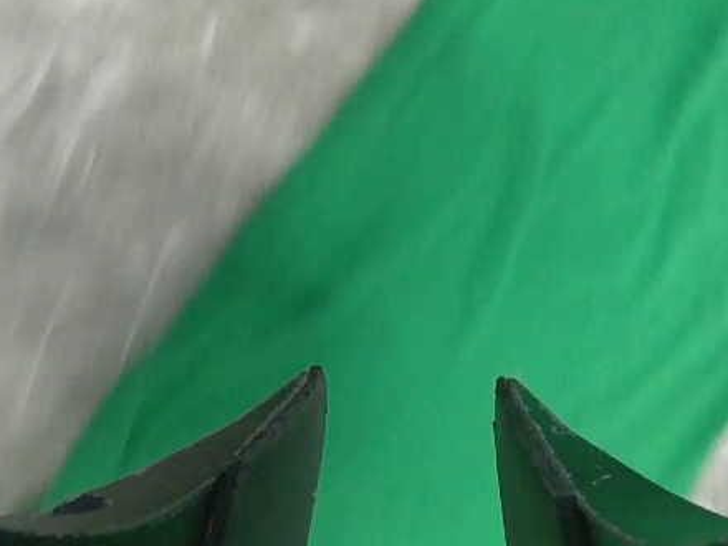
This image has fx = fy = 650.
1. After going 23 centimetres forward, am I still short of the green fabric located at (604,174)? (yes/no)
no
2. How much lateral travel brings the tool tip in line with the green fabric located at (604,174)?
right by 7.9 centimetres
